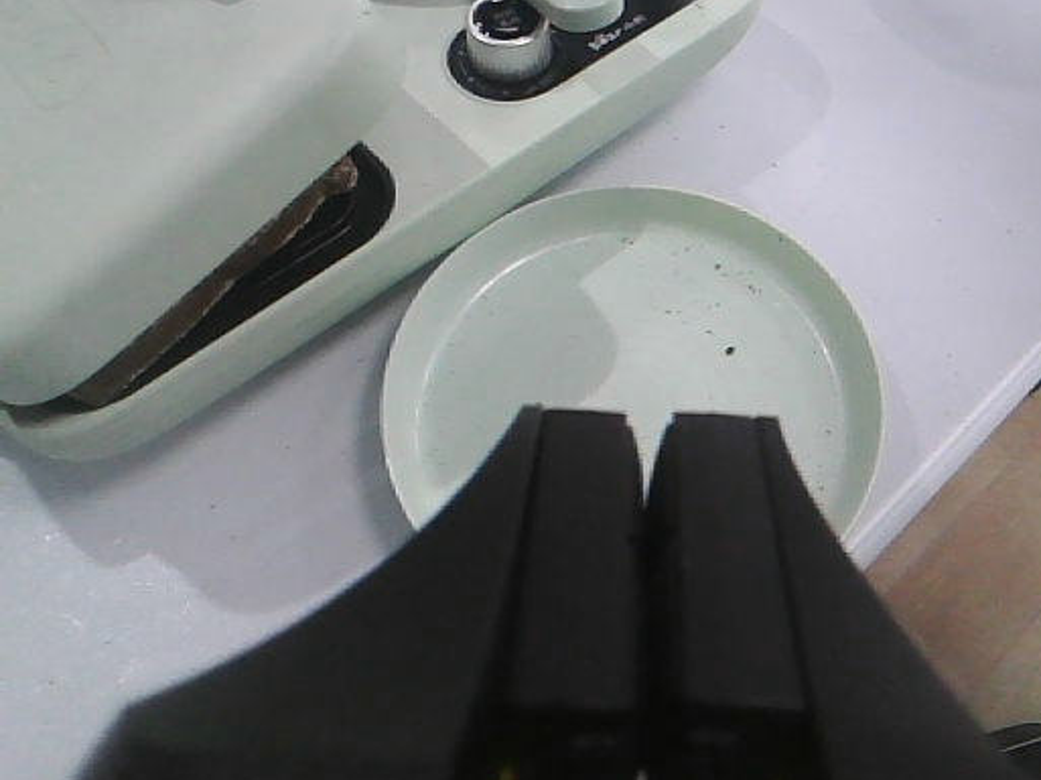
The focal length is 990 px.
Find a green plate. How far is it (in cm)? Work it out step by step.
Pixel: (646, 303)
Edge pixels: (389, 353), (874, 365)
Span in the image = √((874 - 389)² + (365 - 353)²) = 485 px
True span ≈ 18.2 cm
Depth = focal length · true span / span in the image = 990 · 18.2 / 485 = 37.2 cm
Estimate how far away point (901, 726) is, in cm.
6.7
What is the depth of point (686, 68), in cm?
42.7
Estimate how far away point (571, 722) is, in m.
0.07
